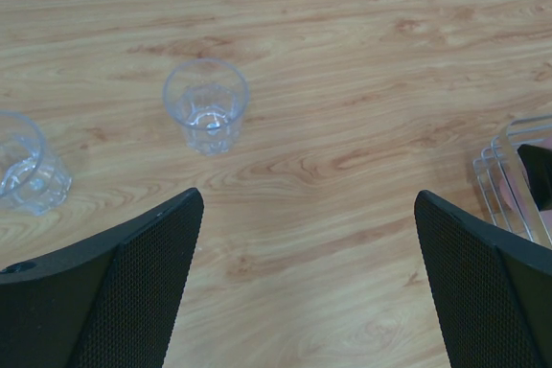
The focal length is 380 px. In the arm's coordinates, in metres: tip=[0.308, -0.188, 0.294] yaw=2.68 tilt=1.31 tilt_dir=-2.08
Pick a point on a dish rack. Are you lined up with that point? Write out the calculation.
Dish rack: pixel (491, 174)
Where the gripper would land if it went straight down: (264, 279)
Gap right in the picture ≈ 0.294 m
Gap up in the picture ≈ 0.138 m
Picture right, in the arm's axes = (cos(yaw), sin(yaw)) = (cos(2.68), sin(2.68)) = (-0.895, 0.445)
Picture up, in the arm's axes = (-sin(yaw), cos(yaw)) = (-0.445, -0.895)
Move = gap right × picture right + gap up × picture up = 0.294 × (-0.895, 0.445) + 0.138 × (-0.445, -0.895) = (-0.325, 0.007) m
New position = tip + move = (0.308, -0.188) + (-0.325, 0.007) = (-0.017, -0.181) m
Distance to move = √((-0.325)² + 0.007²) = 0.325 m
Lined up (within 0.02 m)? 0.325 ≥ 0.02, so no
